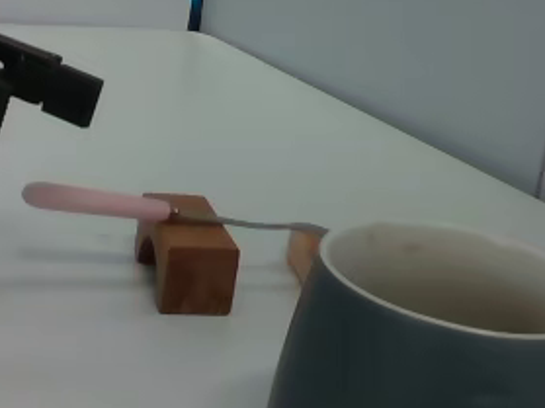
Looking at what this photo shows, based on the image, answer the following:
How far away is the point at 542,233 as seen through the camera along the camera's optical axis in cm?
65.0

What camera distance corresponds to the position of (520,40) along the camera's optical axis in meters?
0.711

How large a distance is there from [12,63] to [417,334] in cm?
22.3

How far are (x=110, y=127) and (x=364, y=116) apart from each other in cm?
20.8

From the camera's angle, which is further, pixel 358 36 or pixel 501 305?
pixel 358 36

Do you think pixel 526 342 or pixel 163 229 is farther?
pixel 163 229

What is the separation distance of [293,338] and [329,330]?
22 mm

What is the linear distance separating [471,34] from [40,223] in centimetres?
33.0

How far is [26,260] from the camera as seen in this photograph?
1.641 feet

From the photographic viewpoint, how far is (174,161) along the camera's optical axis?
0.662m

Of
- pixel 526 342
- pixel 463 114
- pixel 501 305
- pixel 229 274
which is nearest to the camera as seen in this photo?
pixel 526 342

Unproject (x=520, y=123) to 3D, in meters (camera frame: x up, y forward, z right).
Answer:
(0.049, 0.719, 0.151)

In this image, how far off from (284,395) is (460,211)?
0.345m

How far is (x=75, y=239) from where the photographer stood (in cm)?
53.2

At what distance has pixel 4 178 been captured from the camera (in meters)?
0.590

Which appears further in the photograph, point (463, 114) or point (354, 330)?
point (463, 114)

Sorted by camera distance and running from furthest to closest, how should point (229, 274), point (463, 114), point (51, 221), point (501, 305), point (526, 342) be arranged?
1. point (463, 114)
2. point (51, 221)
3. point (229, 274)
4. point (501, 305)
5. point (526, 342)

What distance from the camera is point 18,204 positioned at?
0.562 m

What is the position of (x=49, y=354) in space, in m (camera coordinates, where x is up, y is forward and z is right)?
(-0.053, 0.429, -0.079)

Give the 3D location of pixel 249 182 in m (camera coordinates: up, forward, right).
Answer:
(0.012, 0.647, -0.013)

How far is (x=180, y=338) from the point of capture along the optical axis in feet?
1.503

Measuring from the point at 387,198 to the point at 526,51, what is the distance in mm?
135

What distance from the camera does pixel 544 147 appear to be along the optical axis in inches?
27.80
